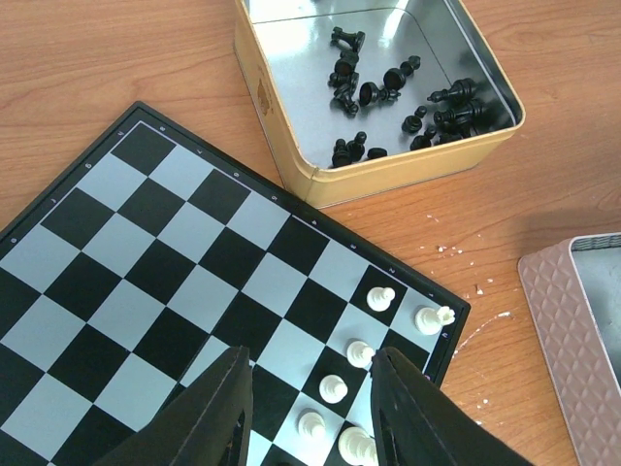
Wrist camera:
**Question:** Gripper needs to go left or right to reach the white pawn located at [380, 296]?
**Answer:** right

**Question:** How far to the side of the end effector does the board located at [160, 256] lie? Use centimeters.
**Answer:** left: 9.6 centimetres

**Question:** How far into the scene is the white pawn located at [380, 296], counting from the camera? Use centimeters.
**Answer:** 24.1 centimetres

